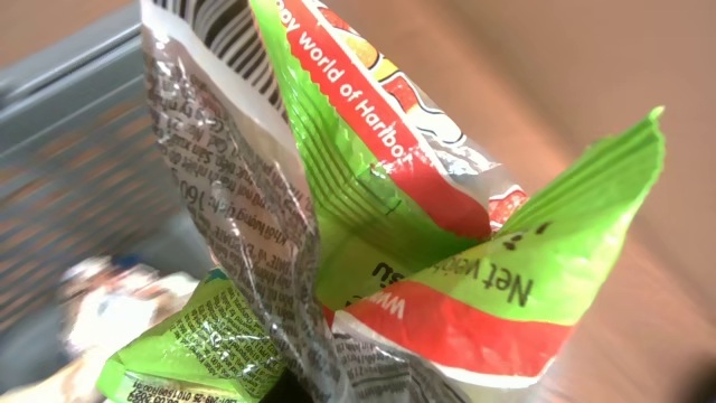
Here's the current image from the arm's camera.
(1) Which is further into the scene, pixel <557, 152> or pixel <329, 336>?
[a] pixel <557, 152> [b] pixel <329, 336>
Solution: [a] pixel <557, 152>
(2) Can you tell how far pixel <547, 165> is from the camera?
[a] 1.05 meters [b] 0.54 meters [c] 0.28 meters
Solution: [b] 0.54 meters
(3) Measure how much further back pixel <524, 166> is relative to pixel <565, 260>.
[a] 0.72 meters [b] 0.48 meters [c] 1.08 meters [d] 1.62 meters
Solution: [b] 0.48 meters
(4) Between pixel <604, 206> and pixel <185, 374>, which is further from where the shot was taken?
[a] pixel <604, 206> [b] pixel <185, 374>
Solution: [b] pixel <185, 374>
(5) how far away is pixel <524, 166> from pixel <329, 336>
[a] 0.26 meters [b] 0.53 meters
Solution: [b] 0.53 meters
